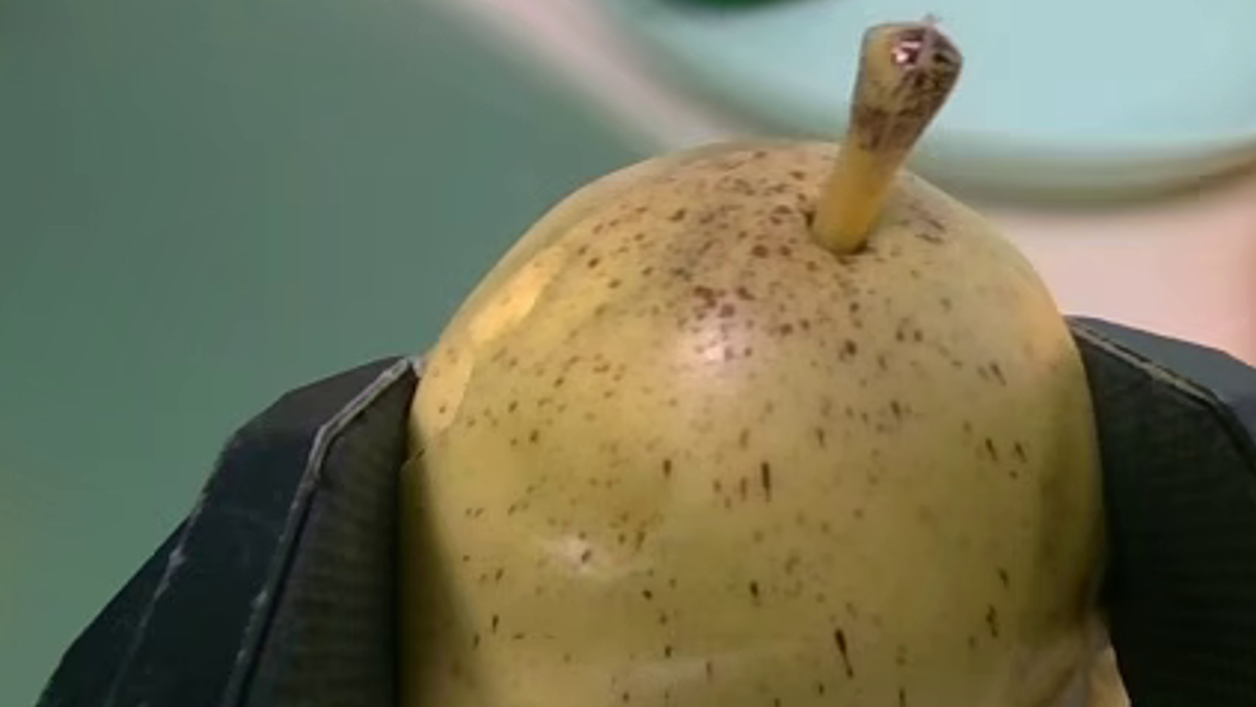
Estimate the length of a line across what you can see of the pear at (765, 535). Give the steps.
True span ≈ 5.5 cm
Endpoints: (402, 681), (1088, 407)
Apparent span = √((1088 - 402)² + (681 - 407)²) = 739 px
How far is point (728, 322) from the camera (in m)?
0.080
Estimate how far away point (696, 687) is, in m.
0.076
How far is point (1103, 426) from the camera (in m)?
0.090
